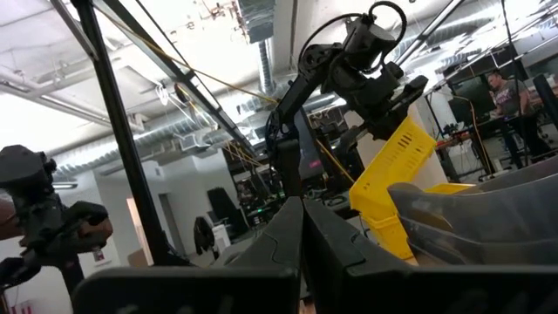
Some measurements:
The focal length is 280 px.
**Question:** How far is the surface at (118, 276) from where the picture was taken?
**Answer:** Approximately 3 centimeters.

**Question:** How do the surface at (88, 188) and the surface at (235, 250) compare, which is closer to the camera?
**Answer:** The surface at (235, 250).

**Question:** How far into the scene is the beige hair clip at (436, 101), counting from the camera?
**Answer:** Not in frame.

